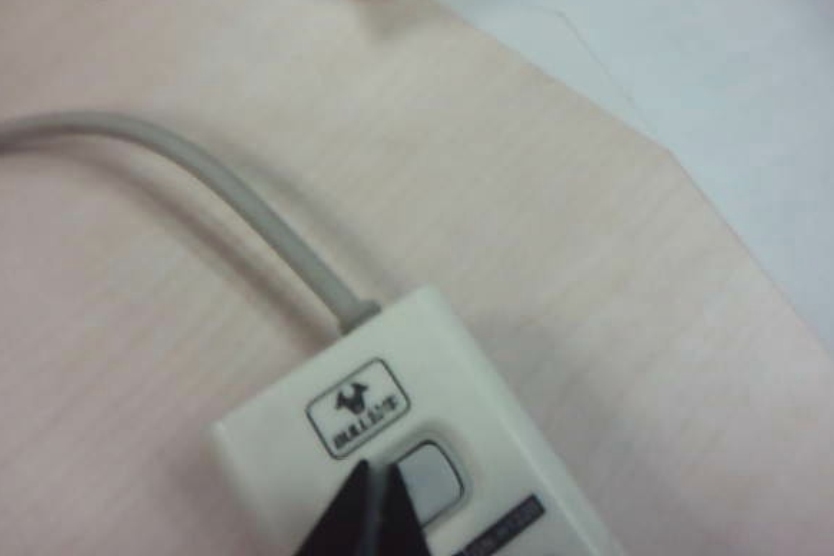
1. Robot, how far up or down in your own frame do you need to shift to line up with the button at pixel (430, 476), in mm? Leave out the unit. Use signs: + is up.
-25
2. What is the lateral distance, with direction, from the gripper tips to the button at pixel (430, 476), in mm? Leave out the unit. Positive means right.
7
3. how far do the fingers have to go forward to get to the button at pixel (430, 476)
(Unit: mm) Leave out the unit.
20
